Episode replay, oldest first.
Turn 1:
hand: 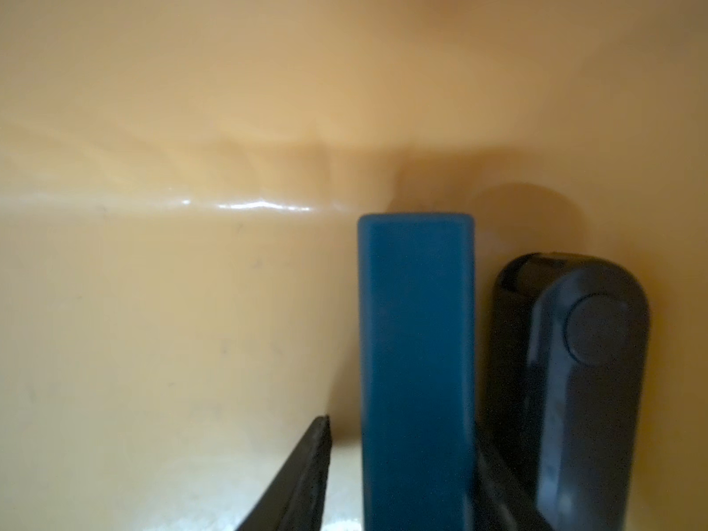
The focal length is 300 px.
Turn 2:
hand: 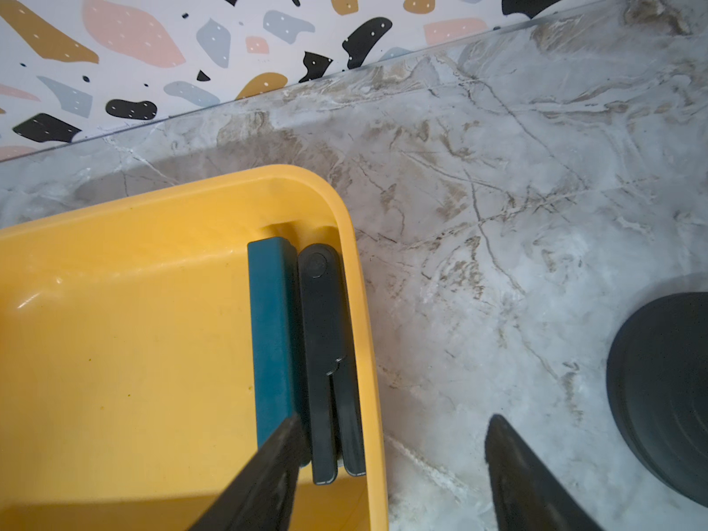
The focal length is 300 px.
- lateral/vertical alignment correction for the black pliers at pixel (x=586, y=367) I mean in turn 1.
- Right by 0.045 m, up by 0.036 m
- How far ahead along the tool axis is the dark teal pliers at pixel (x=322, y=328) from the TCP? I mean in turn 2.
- 0.095 m
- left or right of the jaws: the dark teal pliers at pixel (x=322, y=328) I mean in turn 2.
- Left
